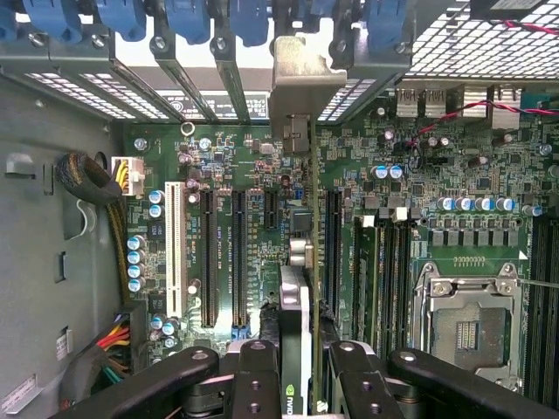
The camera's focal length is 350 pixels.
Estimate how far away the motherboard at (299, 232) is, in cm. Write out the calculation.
True size ≈ 27.6 cm
Edges: (128, 219), (533, 251)
Size in pixels = √((533 - 128)² + (251 - 219)²) = 406 px
Depth = focal length × true size / size in pixels = 350 × 27.6 / 406 = 23.8 cm
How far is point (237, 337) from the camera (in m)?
0.228
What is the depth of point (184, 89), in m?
0.151
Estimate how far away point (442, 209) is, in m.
0.230
